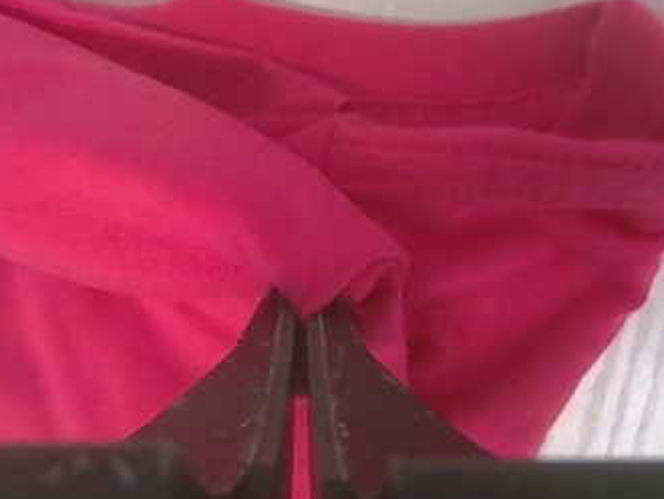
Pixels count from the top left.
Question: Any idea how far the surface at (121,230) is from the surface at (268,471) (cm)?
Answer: Just about 11.3 centimetres.

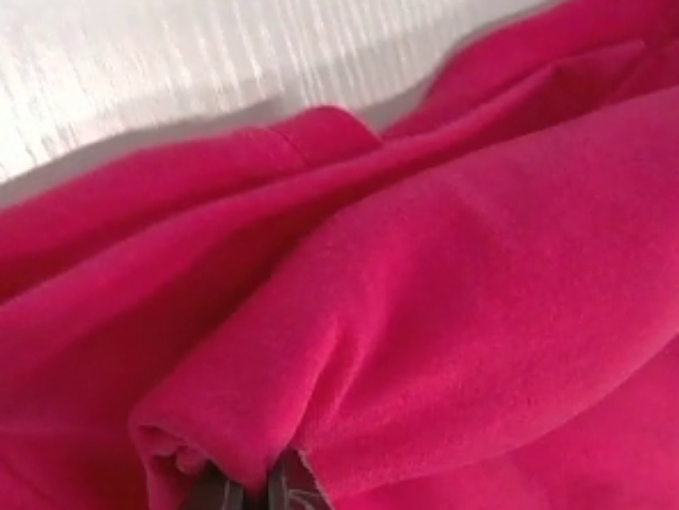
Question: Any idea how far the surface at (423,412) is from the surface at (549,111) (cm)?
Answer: Just about 9.4 centimetres.

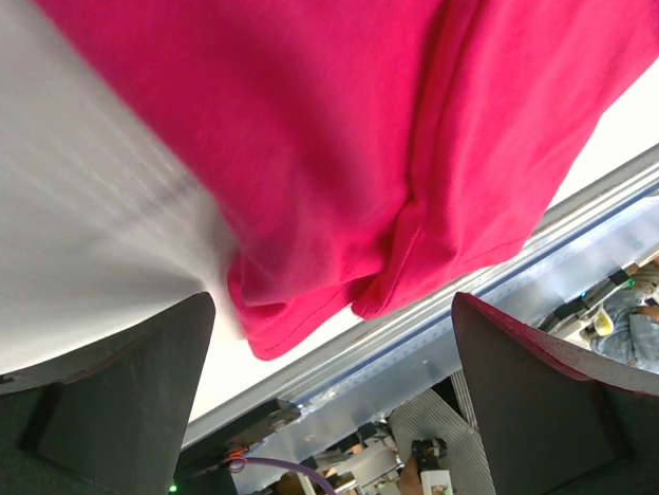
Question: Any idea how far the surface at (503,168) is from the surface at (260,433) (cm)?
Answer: Just about 29.6 centimetres.

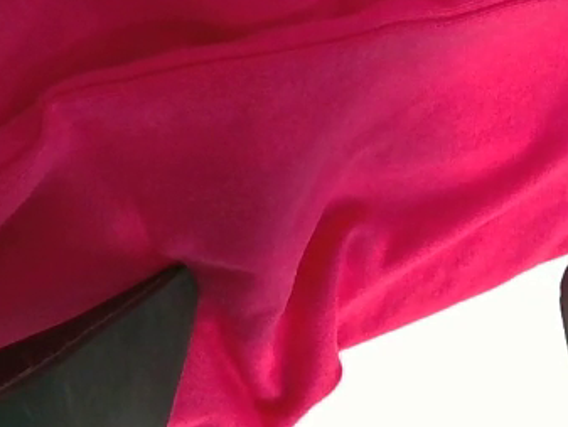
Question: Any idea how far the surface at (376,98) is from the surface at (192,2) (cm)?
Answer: Just about 4.1 centimetres.

